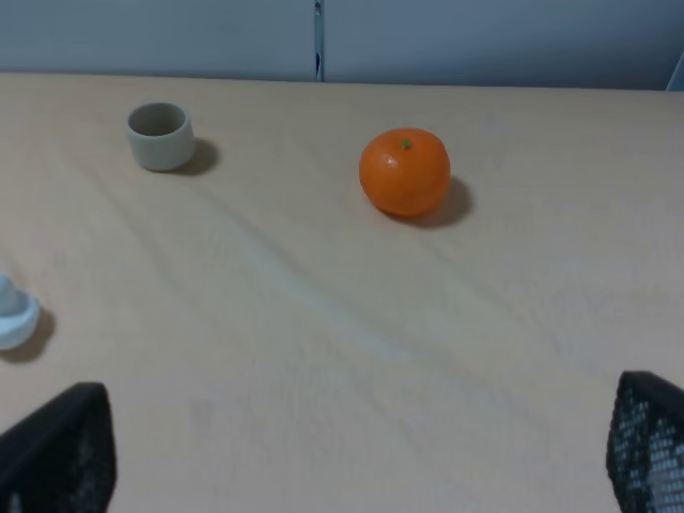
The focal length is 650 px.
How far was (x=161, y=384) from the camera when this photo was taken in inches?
17.15

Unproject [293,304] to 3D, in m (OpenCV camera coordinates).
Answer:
(-0.038, 0.035, 0.483)

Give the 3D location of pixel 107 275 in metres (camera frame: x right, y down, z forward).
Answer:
(-0.180, 0.014, 0.497)

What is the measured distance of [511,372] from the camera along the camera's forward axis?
450 millimetres

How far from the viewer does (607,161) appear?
0.605 metres

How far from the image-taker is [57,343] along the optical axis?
0.455m

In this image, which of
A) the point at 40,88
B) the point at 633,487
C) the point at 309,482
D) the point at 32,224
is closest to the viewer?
the point at 633,487

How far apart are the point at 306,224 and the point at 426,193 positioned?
103mm

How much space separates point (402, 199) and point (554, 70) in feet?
0.950

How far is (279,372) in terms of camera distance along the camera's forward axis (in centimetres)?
44.4

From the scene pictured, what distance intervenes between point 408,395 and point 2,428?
0.848 ft

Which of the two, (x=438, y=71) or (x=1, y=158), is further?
(x=438, y=71)

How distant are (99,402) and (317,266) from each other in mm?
408

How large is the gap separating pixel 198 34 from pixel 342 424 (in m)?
0.430

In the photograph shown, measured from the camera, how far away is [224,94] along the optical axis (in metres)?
0.657

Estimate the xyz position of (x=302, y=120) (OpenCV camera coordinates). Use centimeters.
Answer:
(-4.0, -13.3, 63.4)

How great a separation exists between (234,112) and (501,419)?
0.388 m

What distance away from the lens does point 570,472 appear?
403 mm

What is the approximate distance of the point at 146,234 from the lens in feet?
1.729

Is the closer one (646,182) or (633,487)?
(633,487)

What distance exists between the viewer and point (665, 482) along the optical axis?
9.3 centimetres

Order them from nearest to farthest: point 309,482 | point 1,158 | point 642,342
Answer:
point 309,482, point 642,342, point 1,158

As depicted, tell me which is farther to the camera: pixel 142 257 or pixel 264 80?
pixel 264 80
